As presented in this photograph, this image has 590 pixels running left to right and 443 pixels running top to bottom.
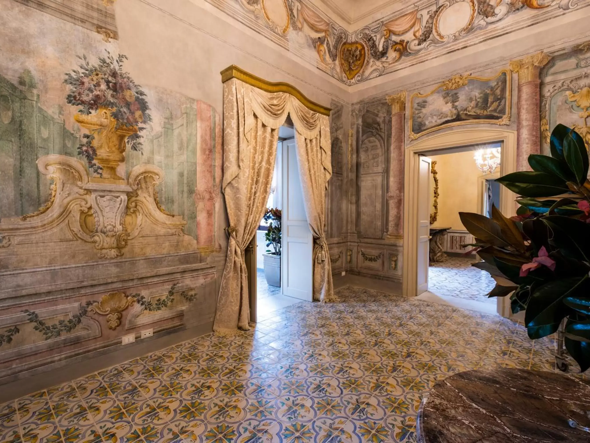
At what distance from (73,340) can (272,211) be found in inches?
147

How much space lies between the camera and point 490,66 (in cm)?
426

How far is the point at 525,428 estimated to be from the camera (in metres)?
0.92

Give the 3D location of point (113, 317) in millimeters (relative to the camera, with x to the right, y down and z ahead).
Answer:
(-1706, 901, 2721)

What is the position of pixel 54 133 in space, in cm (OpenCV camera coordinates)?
(-197, -72, 236)

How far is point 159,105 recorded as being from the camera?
9.81ft

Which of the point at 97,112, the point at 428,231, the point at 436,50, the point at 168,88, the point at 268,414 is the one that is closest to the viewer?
the point at 268,414

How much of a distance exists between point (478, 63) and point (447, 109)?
2.26 feet

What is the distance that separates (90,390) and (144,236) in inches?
53.8

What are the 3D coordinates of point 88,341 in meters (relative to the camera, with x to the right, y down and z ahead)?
(-1.85, 1.07, 2.58)

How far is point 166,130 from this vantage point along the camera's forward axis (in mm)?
3049

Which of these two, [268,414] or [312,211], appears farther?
[312,211]

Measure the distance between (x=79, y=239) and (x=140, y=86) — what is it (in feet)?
5.12

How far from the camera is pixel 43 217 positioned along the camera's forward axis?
2312 millimetres

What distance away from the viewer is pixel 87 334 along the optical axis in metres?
2.58

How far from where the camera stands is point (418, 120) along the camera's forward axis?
491 cm

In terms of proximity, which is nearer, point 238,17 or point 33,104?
point 33,104

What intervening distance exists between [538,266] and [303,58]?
4771 mm

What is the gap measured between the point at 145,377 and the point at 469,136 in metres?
5.04

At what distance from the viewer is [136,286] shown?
2.87 m

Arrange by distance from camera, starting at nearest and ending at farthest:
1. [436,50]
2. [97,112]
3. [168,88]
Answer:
1. [97,112]
2. [168,88]
3. [436,50]

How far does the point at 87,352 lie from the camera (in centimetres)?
258

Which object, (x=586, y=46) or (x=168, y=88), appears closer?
(x=168, y=88)
